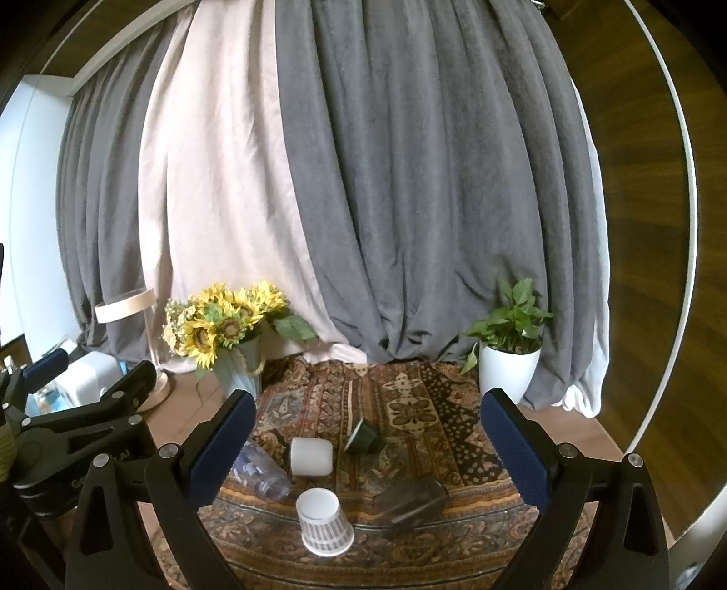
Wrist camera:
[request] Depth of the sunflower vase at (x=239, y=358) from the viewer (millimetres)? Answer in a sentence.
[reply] The camera's distance to the sunflower vase at (x=239, y=358) comes out to 541 mm.
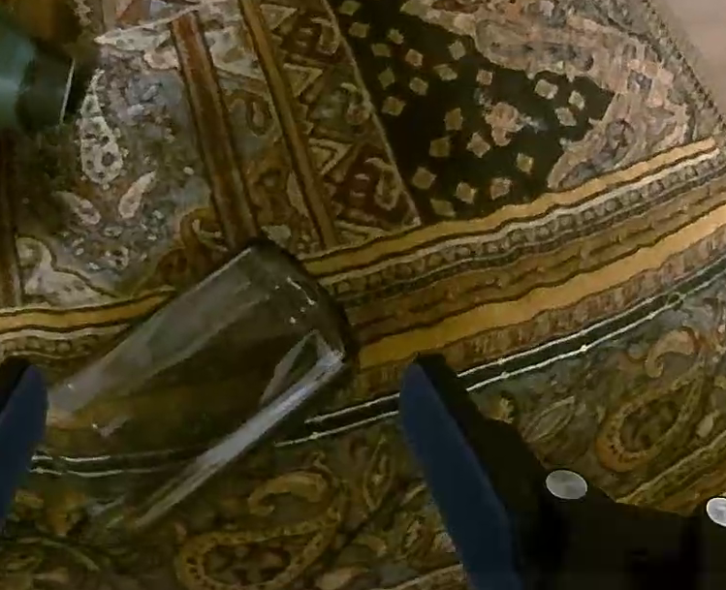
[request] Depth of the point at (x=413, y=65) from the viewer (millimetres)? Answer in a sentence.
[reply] The camera's distance to the point at (x=413, y=65) comes out to 262 mm.
